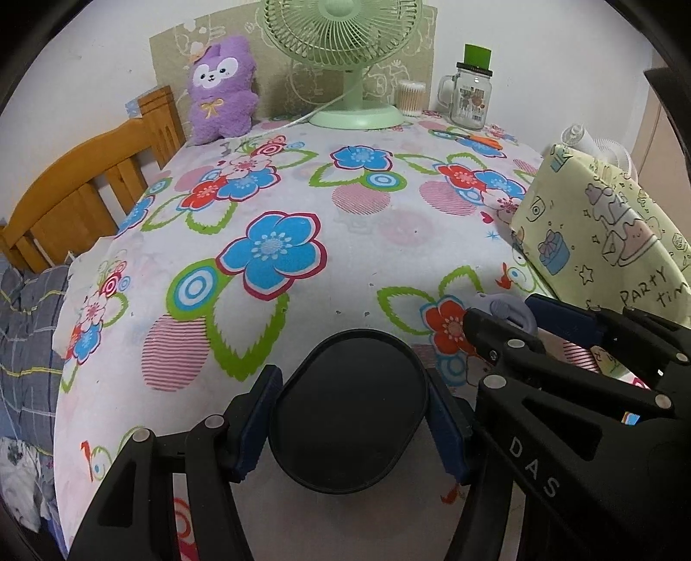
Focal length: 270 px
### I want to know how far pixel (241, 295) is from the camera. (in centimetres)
17 centimetres or so.

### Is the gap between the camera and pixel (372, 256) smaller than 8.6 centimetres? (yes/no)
no

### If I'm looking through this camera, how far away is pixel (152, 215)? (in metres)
About 0.24 metres from the camera.

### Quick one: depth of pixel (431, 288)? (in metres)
0.17 metres.

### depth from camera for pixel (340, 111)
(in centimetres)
The camera is 37 centimetres from pixel (340, 111).

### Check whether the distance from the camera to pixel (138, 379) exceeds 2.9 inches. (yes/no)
yes

